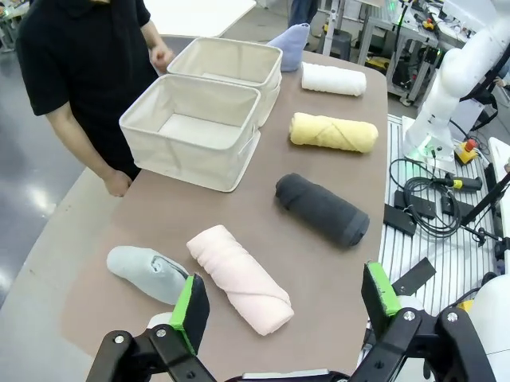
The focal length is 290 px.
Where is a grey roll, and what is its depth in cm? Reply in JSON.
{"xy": [331, 215], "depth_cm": 55.6}
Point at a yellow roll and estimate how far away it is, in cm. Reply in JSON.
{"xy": [353, 135], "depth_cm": 68.8}
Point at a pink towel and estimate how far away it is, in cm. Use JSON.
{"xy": [253, 294], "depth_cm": 45.8}
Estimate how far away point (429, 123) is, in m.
0.845
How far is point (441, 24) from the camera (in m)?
1.674
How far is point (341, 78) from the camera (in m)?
0.828
